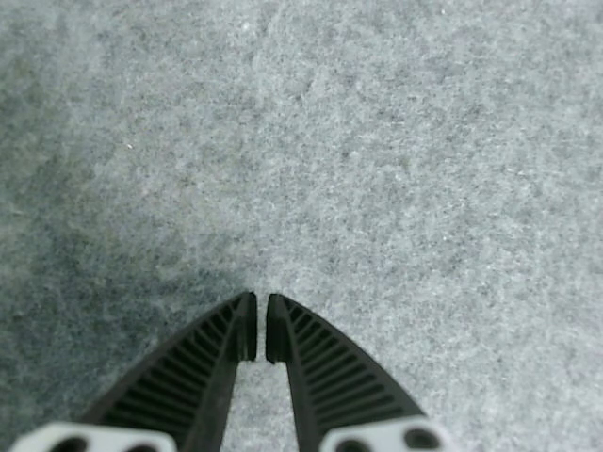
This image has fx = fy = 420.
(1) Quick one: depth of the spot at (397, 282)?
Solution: approximately 16 cm
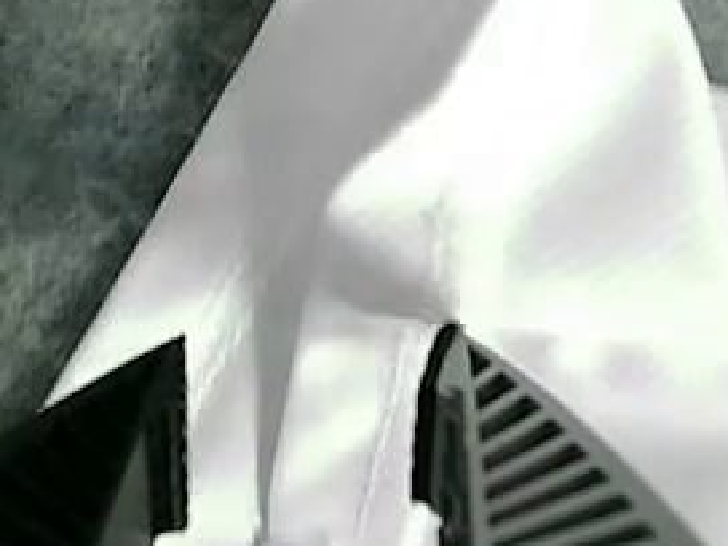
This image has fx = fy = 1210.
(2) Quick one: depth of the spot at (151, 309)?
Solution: approximately 15 cm
